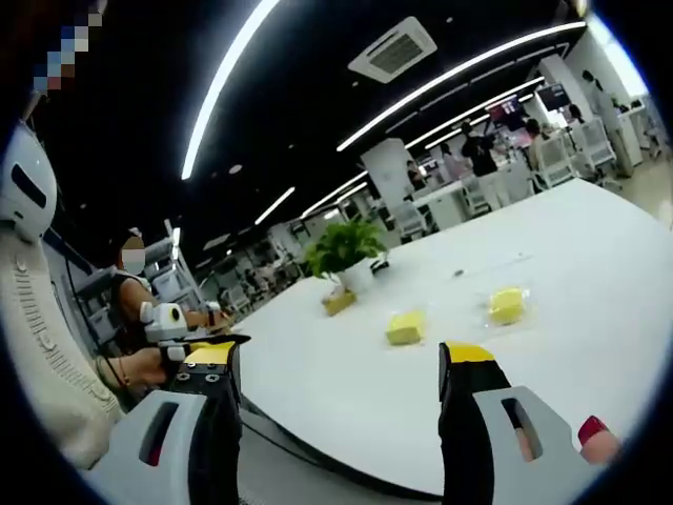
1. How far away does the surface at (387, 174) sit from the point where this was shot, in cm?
552.3
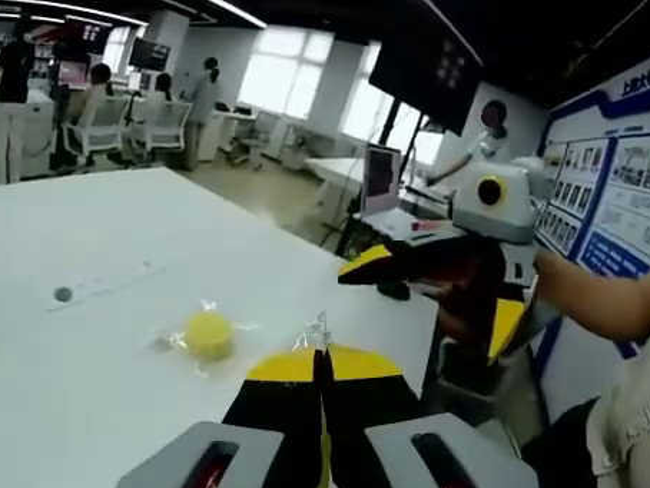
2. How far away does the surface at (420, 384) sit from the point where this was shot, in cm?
52.3
